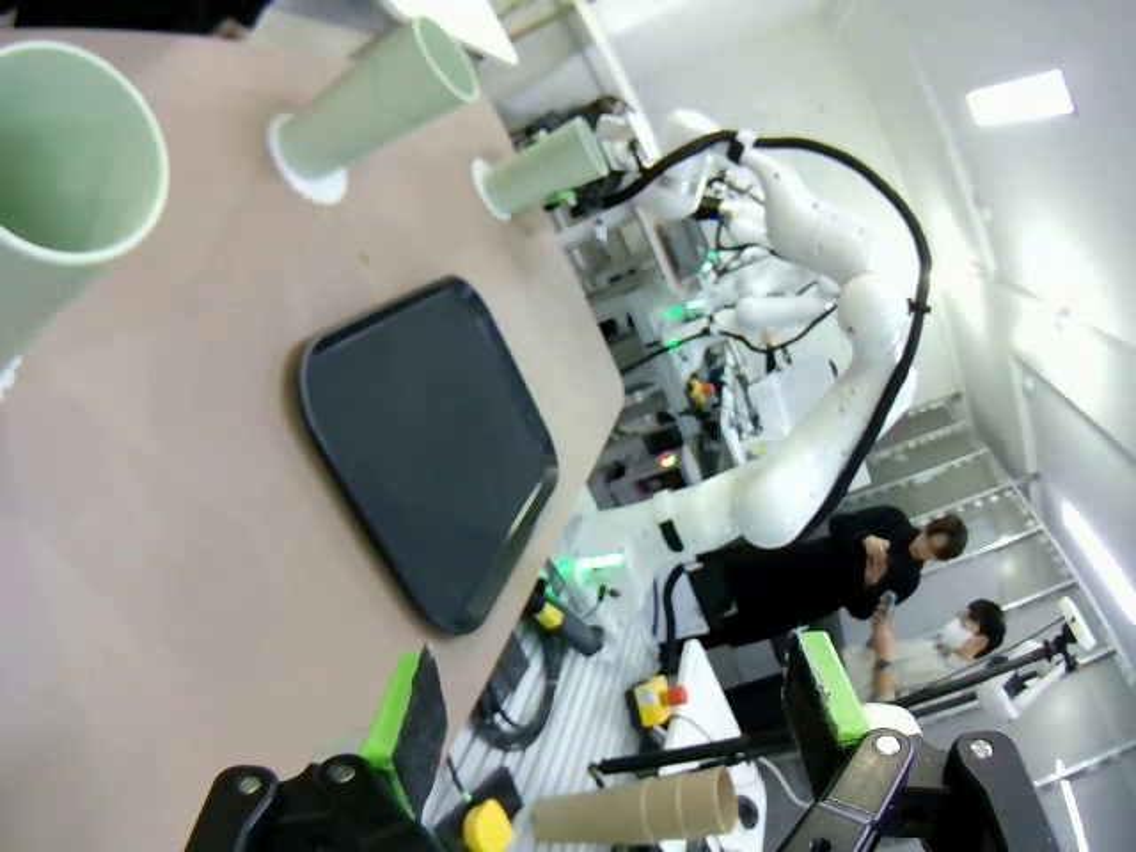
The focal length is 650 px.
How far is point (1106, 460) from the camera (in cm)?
263.9
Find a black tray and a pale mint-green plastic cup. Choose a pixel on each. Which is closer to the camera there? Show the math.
Black tray: pixel (423, 421), depth: about 56.0 cm
Pale mint-green plastic cup: pixel (416, 75), depth: about 42.1 cm
Compare the depths: 42.1 < 56.0
Closer to the camera: pale mint-green plastic cup
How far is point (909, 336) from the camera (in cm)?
85.5
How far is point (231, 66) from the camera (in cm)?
43.8
